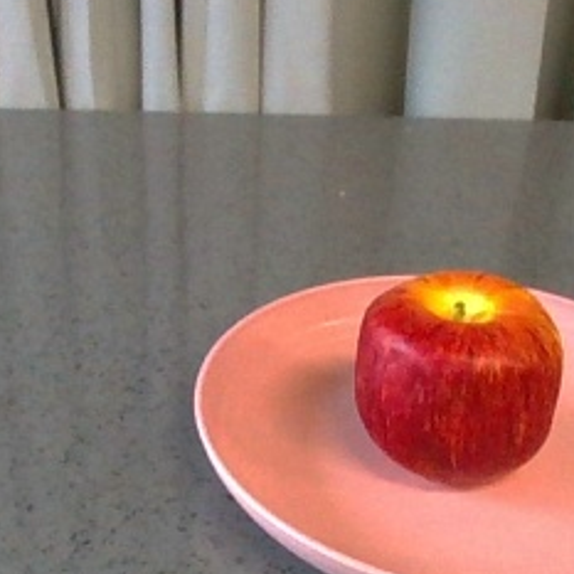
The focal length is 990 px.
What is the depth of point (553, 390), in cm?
31.9
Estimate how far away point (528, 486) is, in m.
0.340
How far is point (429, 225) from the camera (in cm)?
55.6
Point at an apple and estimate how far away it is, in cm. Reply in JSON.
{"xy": [459, 363], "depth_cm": 30.3}
